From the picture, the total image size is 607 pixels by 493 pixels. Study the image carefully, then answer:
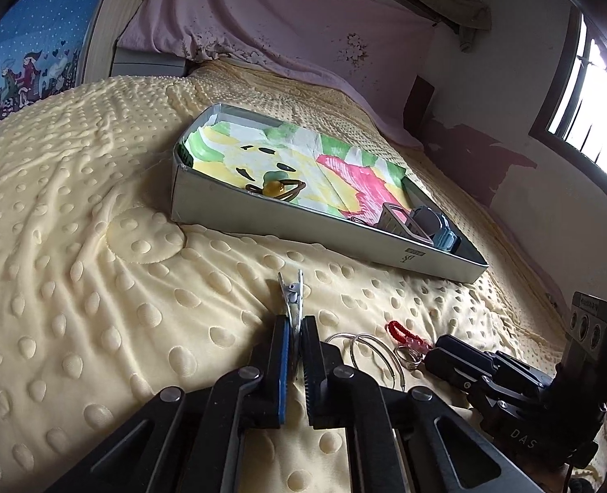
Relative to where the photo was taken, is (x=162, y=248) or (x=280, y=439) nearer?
(x=280, y=439)

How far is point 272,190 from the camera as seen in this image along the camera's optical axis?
0.192m

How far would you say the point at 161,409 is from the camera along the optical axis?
52 mm

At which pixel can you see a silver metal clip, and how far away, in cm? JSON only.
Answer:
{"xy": [291, 298], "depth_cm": 11.7}

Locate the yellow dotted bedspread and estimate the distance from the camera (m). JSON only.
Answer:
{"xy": [93, 260], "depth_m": 0.090}

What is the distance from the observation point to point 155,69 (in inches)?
32.55

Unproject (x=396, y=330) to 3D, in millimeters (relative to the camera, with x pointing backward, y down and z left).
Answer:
(-155, 56, -63)

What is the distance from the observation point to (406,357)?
0.145 m

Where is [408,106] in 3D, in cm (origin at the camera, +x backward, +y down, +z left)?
(-142.8, -96.0, -71.6)

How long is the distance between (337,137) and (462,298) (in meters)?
0.456

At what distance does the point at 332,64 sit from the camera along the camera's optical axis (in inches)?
48.09

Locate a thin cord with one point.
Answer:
[276, 188]

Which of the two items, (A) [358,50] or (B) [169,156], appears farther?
(A) [358,50]

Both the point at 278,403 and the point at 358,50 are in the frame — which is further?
the point at 358,50

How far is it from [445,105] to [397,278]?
69.00 inches

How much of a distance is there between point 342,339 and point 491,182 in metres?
1.319

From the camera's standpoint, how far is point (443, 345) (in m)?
0.148

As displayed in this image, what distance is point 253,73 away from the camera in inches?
37.38

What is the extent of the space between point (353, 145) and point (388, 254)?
0.456 m

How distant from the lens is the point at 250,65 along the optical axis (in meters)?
0.938
